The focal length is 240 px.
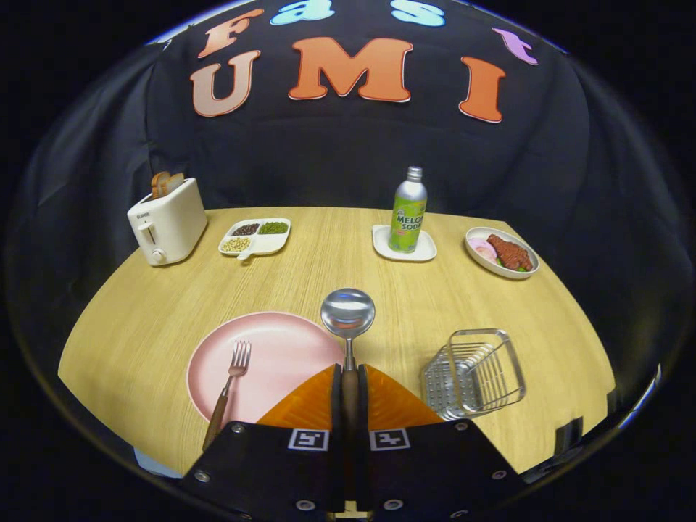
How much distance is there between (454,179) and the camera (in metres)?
0.686

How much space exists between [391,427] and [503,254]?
1.715ft

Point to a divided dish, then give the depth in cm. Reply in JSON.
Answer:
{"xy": [255, 237], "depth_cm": 50.8}

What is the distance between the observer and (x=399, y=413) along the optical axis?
7.7cm

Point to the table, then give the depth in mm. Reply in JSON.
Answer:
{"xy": [330, 254], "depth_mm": 491}

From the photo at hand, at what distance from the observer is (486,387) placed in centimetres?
22.3

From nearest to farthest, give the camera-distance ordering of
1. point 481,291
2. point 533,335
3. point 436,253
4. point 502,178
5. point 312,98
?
point 533,335, point 481,291, point 436,253, point 312,98, point 502,178

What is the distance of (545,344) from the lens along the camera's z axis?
0.874 ft

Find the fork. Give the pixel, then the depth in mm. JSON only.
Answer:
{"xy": [230, 384], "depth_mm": 218}

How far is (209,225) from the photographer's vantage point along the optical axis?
597mm

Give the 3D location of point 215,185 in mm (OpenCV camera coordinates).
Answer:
(-500, -332, 760)

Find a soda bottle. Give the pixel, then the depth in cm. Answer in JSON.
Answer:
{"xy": [408, 212], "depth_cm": 42.5}

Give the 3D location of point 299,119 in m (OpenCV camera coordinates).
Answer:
(-0.147, -0.497, 0.594)

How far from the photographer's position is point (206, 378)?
0.718 ft

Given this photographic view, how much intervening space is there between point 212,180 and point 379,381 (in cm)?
92.9

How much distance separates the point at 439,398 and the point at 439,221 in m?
0.555

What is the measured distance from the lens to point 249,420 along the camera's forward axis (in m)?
0.186

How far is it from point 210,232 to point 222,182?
322 mm

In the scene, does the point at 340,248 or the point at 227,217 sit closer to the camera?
the point at 340,248

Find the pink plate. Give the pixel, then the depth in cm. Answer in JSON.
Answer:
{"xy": [275, 355], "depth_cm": 27.2}

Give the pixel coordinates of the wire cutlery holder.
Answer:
[475, 373]

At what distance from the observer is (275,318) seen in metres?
0.307

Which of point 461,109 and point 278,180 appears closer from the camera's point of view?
point 461,109
